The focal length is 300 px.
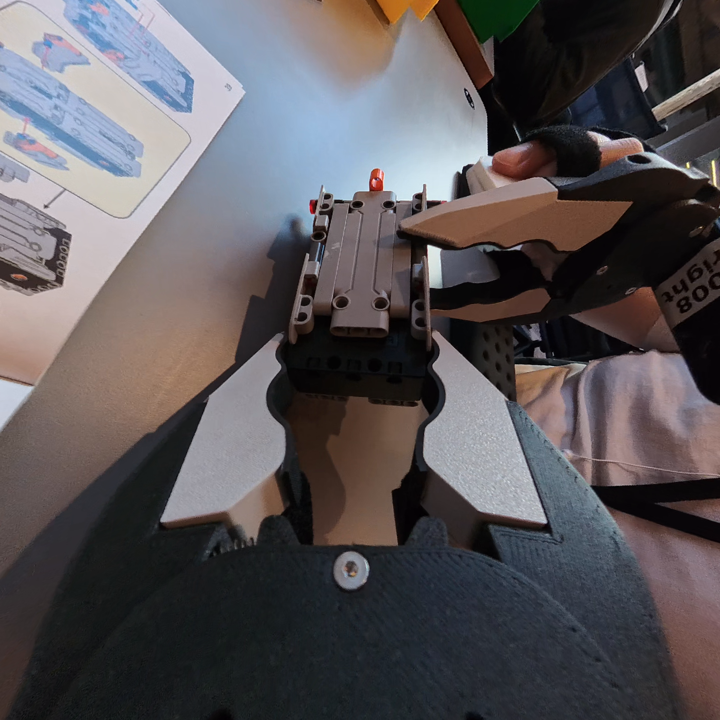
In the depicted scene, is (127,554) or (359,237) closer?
(127,554)

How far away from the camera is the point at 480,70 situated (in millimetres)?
593

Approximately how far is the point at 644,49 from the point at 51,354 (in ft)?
24.809

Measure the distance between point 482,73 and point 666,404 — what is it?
0.690 metres

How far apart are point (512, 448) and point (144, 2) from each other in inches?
9.52

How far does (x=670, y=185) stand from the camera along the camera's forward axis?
0.425 ft

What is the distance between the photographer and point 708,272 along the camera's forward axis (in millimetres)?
152

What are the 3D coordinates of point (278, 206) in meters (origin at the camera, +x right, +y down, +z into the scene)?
(-0.046, -0.087, 0.170)

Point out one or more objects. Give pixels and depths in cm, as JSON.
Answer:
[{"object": "open instruction booklet", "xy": [97, 117], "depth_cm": 11.5}, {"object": "building-block model", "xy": [362, 257], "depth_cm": 13.5}, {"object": "orange pin", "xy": [376, 179], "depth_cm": 16.2}, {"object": "table", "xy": [350, 97], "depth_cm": 24.9}]

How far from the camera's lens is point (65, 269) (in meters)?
0.094

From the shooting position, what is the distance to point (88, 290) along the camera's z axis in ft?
0.319

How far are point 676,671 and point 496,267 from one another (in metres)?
0.314

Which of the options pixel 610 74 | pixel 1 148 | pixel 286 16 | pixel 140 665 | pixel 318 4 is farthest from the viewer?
pixel 610 74

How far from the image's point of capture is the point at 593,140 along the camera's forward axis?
0.464ft

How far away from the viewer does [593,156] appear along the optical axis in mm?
138

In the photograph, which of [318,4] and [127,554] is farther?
[318,4]

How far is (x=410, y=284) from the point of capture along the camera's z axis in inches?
5.02

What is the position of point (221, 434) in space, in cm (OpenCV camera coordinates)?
(-3.7, 2.0, 8.0)
